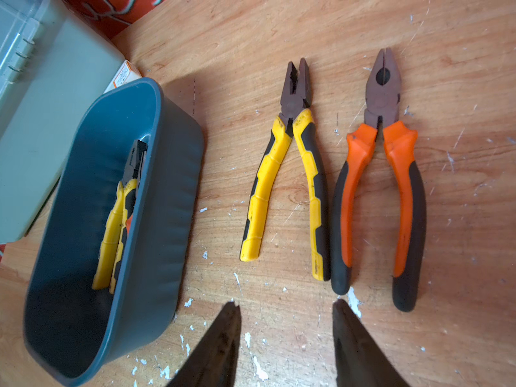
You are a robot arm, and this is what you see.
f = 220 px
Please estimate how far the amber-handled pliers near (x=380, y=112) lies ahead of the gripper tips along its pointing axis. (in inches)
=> Approx. 3.7 inches.
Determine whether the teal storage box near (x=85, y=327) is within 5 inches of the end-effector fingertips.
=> No.
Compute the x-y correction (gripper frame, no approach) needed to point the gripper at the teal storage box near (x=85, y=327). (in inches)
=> 8.5 inches left and 5.5 inches down.
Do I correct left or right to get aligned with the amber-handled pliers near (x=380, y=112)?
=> Right.
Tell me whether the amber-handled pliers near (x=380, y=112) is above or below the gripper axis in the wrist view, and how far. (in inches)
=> 2.6 inches up.
